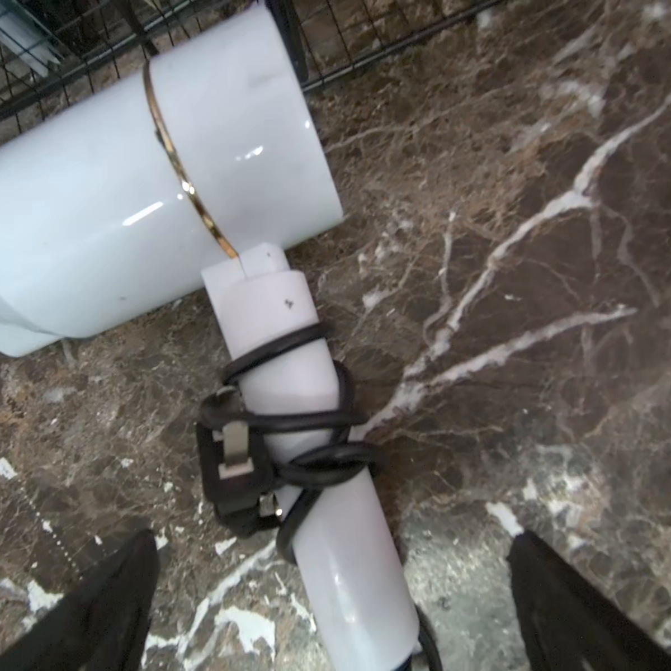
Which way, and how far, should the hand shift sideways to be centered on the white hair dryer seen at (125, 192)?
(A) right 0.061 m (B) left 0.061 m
B
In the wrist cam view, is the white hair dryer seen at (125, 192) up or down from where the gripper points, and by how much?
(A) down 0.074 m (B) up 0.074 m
B
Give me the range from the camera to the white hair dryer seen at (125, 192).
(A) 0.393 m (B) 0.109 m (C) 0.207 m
B
